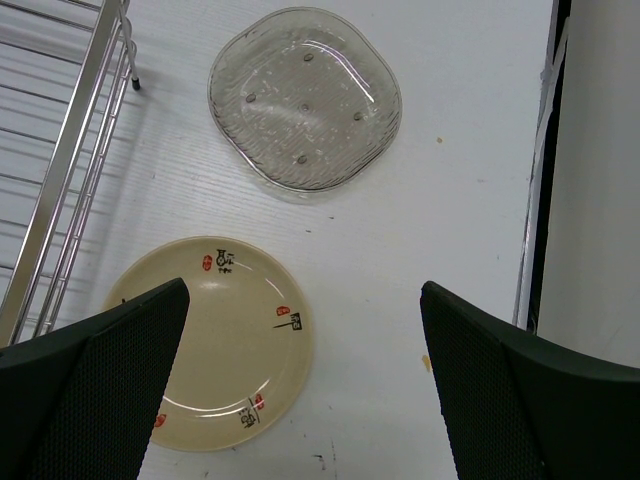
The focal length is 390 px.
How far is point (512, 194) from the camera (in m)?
0.354
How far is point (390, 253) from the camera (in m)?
0.329
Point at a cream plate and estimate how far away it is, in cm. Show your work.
Location: (220, 340)
Opposite edges: (181, 239), (253, 437)
Apparent size = √((253 - 181)² + (437 - 239)²) = 211 px
Real size ≈ 15.4 cm
Distance from the camera = focal length × real size / apparent size = 390 × 15.4 / 211 = 28.5 cm
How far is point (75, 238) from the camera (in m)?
0.274
